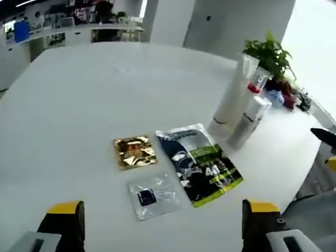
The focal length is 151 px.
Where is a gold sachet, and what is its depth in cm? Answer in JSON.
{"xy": [134, 151], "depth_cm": 25.5}
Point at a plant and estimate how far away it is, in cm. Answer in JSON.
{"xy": [270, 54], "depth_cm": 63.7}
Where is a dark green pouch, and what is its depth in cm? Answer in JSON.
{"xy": [200, 164], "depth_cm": 25.6}
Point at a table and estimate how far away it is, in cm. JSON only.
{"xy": [59, 120], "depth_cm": 26.8}
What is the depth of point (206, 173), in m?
0.248
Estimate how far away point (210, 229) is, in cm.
17.9
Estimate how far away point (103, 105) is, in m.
0.329
